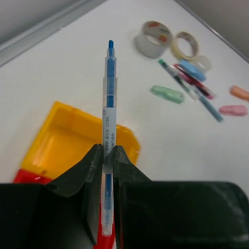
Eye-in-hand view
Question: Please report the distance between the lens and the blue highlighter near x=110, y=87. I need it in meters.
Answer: 0.135 m

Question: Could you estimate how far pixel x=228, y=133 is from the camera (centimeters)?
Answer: 52.4 cm

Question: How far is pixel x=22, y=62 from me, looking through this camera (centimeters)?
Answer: 41.6 cm

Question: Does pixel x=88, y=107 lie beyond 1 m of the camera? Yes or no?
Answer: no

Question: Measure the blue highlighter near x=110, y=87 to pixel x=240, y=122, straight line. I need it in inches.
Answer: 20.7 in

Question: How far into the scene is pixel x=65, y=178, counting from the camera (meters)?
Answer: 0.084 m

